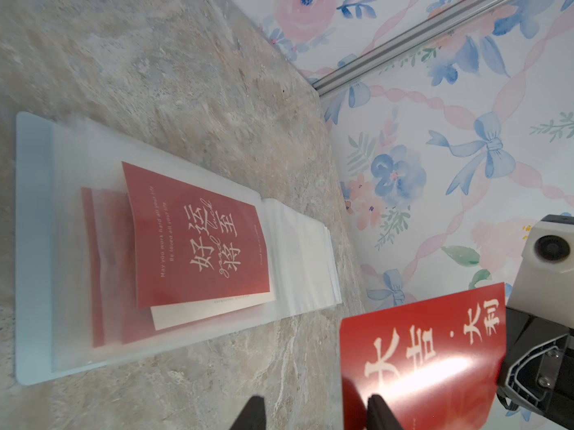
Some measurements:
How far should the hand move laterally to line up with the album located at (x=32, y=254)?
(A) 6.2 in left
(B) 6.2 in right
A
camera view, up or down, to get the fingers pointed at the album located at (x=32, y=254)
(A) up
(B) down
A
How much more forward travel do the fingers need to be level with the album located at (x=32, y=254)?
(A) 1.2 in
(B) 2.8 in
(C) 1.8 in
B
